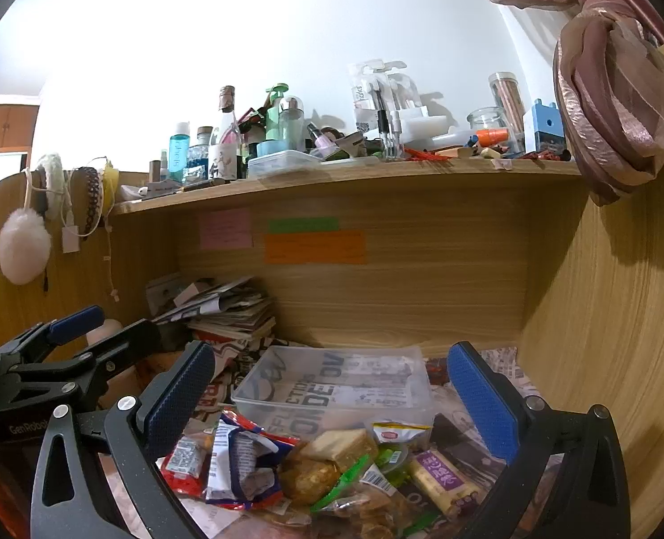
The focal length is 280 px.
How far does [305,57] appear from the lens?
0.463 m

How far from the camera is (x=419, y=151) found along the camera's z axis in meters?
0.297

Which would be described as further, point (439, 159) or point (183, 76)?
point (183, 76)

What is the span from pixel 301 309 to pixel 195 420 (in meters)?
0.306

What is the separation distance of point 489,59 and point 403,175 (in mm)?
425

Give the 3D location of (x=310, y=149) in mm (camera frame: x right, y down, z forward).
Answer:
(-34, -189, 405)

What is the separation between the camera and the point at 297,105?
0.380m

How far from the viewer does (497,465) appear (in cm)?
22.1

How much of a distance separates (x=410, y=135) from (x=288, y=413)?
370mm

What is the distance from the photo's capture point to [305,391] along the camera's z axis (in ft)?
1.438

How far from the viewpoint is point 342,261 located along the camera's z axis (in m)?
0.520

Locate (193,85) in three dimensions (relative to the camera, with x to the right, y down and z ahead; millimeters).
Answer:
(-365, -485, 540)

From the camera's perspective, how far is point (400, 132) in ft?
0.875

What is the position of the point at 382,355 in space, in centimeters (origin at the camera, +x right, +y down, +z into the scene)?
(8.2, 14.2, 43.3)

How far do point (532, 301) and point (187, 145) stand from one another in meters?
0.714

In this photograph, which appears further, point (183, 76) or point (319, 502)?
point (183, 76)

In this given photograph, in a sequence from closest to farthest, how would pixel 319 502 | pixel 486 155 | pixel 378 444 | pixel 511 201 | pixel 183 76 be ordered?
pixel 319 502, pixel 486 155, pixel 378 444, pixel 511 201, pixel 183 76

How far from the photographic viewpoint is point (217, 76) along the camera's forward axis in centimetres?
52.0

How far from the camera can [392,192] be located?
46.6cm

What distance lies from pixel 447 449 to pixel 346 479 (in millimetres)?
157

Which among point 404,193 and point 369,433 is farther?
point 404,193

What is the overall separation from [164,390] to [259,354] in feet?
1.493

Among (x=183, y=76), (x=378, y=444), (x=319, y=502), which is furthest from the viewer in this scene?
(x=183, y=76)
